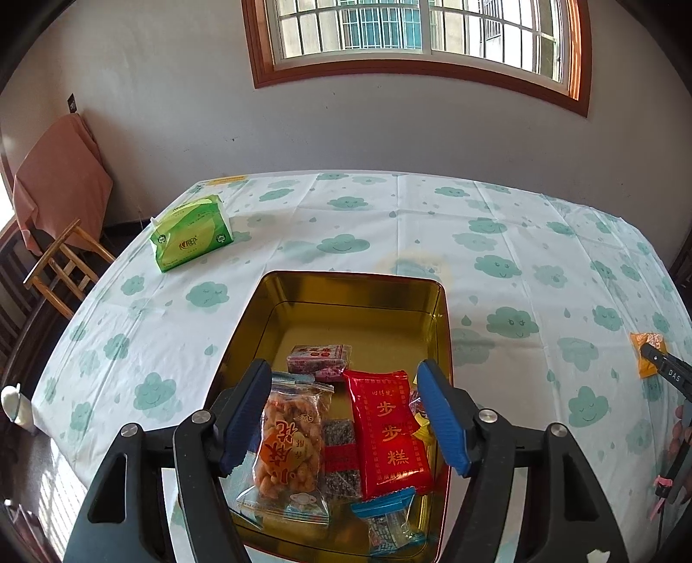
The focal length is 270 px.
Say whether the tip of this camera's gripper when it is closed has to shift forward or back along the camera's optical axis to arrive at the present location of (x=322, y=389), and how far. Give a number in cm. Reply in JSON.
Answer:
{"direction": "forward", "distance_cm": 5.2}

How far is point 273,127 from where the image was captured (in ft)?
3.485

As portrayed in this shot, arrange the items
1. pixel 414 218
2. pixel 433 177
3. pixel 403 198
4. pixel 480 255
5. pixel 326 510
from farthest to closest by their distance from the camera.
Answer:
pixel 433 177 > pixel 403 198 > pixel 414 218 > pixel 480 255 > pixel 326 510

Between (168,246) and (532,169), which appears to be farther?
(532,169)

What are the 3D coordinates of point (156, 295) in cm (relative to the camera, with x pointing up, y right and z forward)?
(-0.2, -28.0, 32.7)

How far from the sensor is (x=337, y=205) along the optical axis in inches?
17.24

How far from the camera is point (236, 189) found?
0.545 m

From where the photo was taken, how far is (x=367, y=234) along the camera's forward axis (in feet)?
1.231

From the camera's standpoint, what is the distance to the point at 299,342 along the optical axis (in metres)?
0.263

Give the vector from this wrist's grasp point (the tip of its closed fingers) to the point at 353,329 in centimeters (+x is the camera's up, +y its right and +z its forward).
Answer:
(-0.1, 0.9, 13.9)

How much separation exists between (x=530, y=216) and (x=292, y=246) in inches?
16.82

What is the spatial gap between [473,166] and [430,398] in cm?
122.7

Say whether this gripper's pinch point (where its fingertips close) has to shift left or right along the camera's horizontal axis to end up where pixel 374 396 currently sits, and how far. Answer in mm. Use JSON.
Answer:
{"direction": "right", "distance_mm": 23}

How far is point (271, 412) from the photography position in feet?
0.520

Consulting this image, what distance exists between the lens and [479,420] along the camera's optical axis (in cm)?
7.0

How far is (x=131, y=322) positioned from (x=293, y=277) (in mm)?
268

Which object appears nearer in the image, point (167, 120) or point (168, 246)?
point (168, 246)

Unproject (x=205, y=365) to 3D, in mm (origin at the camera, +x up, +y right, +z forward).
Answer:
(-75, -147, 249)

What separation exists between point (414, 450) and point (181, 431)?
160mm

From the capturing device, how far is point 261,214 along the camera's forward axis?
444 mm

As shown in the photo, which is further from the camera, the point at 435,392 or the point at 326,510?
the point at 326,510

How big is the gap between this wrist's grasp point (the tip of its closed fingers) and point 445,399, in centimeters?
5.9

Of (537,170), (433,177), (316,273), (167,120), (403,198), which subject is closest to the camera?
(316,273)

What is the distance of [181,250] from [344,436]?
1.157ft

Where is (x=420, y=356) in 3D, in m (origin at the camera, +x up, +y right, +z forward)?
(-0.059, 0.073, 0.243)

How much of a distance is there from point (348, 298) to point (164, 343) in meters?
0.233

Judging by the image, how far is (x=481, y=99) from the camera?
78.0 centimetres
